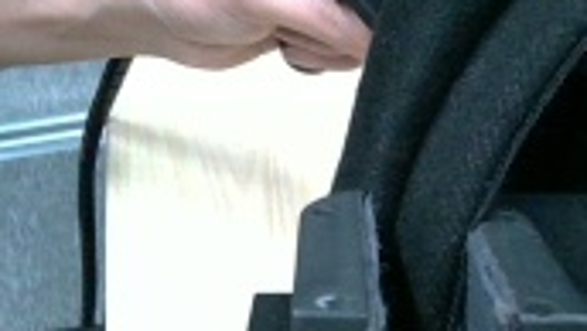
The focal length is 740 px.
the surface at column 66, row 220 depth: 1.191 metres
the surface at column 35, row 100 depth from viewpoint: 1.383 metres
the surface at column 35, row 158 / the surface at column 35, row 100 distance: 0.152 metres
